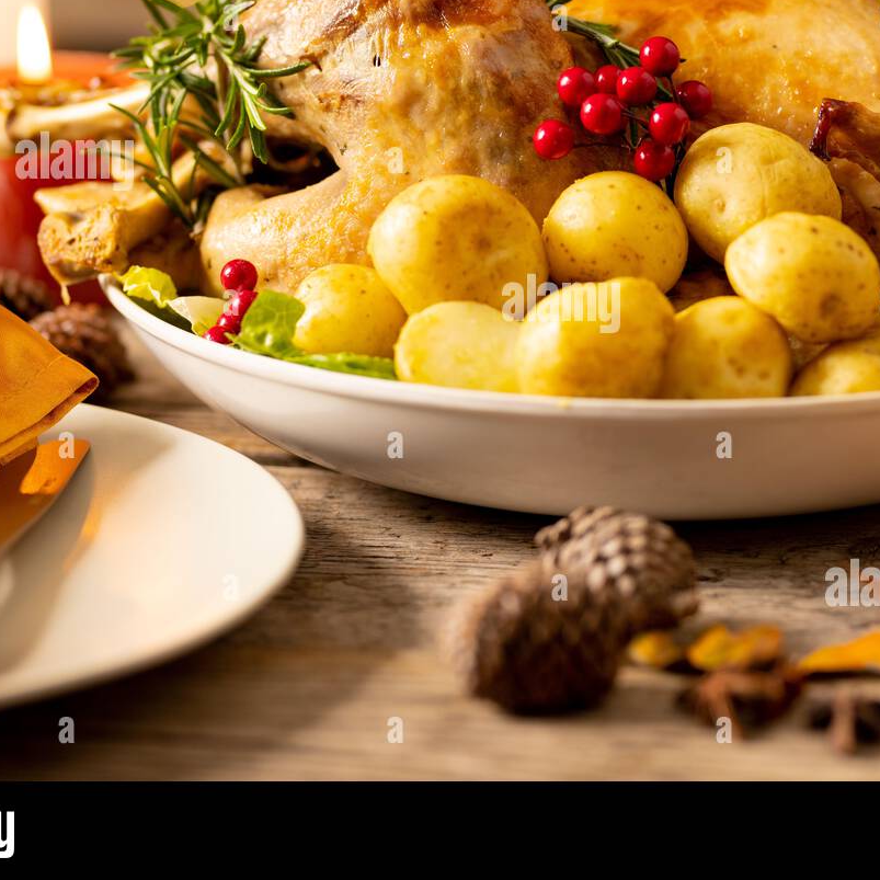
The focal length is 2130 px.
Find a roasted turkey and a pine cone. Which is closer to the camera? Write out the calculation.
Roasted turkey: pixel (735, 29), depth: about 70.5 cm
Pine cone: pixel (538, 643), depth: about 51.6 cm
Comparison: 51.6 < 70.5
Answer: pine cone
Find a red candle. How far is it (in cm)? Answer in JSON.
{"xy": [0, 182], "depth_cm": 87.3}
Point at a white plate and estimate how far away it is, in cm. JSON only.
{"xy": [684, 430], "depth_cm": 56.5}
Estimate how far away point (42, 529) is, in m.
0.59
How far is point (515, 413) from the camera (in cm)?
56.7
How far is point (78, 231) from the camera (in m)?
0.73
